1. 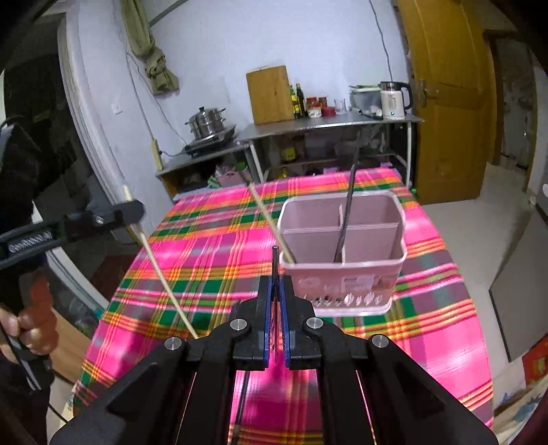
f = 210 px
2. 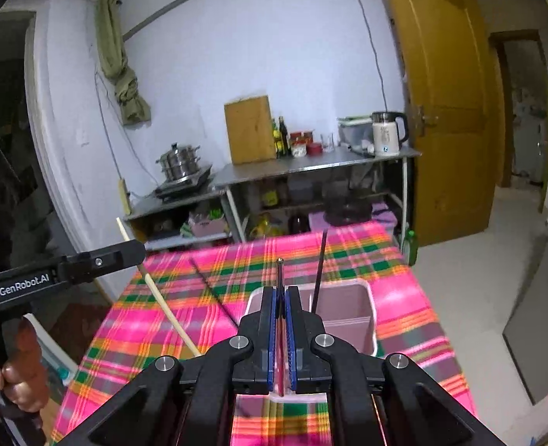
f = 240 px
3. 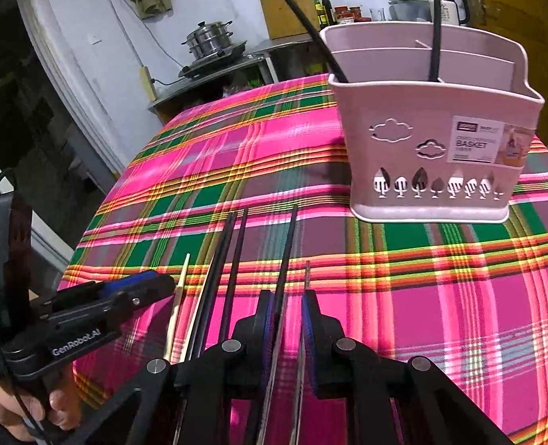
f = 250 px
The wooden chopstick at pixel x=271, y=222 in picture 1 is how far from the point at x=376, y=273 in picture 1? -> Estimated: 134mm.
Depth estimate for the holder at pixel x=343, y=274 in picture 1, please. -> Somewhere near 225mm.
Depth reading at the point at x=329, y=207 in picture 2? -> Around 1529mm.
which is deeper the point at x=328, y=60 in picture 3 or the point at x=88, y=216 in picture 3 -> It's the point at x=88, y=216 in picture 3.
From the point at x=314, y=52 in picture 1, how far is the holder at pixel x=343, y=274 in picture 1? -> ~1641mm
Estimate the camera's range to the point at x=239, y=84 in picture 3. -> Somewhere near 1165mm.
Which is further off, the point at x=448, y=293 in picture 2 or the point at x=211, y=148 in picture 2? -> I'd go with the point at x=211, y=148 in picture 2.
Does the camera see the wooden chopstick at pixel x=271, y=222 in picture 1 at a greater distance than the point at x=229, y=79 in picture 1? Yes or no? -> No.
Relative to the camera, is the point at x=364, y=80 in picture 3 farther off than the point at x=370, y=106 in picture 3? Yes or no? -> Yes.
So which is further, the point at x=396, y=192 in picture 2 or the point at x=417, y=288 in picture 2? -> The point at x=396, y=192 in picture 2 is further away.
